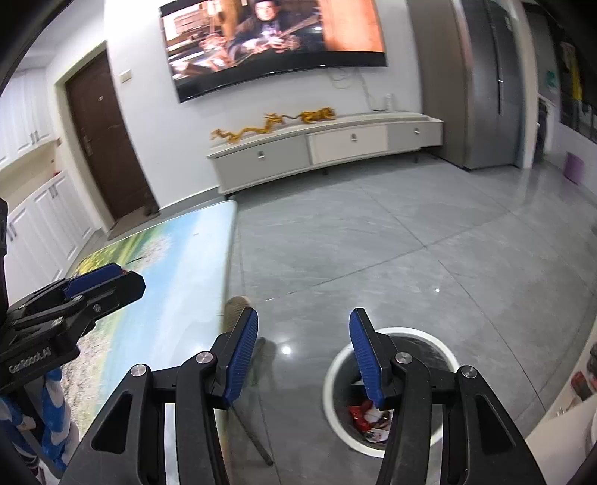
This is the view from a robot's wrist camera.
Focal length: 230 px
What's the as-the-crow-flies distance from the white-rimmed trash bin at pixel 332,377 to point 337,404? A rough figure will do.
Straight line: 58 millimeters.
The white-rimmed trash bin at pixel 332,377 and point 441,195: which is further from the camera?
That's point 441,195.
depth from camera for point 273,223
A rough figure will do.
About 1250 millimeters.
Is point 383,269 farther from the camera than point 354,170? Answer yes or no.
no
What is the direct line distance between point 139,373 and point 262,301? A rough figure will do.
Approximately 808 millimeters.
point 262,301 vs point 337,404, which is further away
Looks like point 262,301.
How far is it from point 383,269 over to point 273,223? A rough figure will do.
Around 656 millimeters.
Quick one: depth of point 139,373? A rough figure will do.
Roughly 60 millimeters from the viewpoint.
